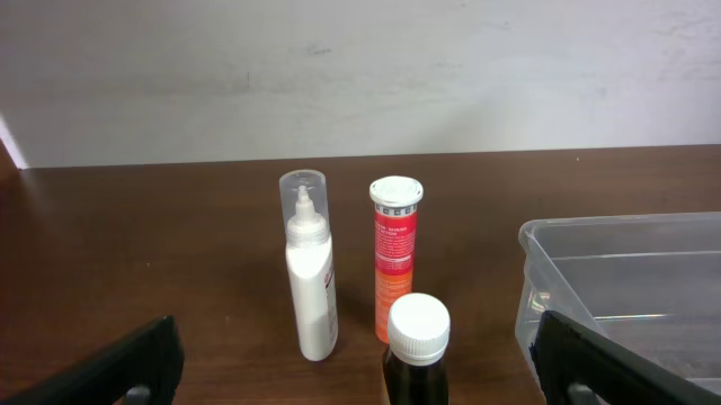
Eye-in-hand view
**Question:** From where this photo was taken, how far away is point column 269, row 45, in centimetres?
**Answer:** Point column 269, row 45 sits about 53.8 cm away.

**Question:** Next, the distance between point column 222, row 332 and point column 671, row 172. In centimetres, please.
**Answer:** I'd say 64.9 cm.

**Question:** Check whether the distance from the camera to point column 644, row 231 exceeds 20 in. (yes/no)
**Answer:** No.

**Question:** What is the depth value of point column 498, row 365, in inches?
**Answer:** It's 11.0 in away.

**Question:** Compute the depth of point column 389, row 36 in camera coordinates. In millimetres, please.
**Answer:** It's roughly 536 mm from the lens.

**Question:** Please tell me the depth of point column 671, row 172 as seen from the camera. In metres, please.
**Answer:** Approximately 0.543 m.

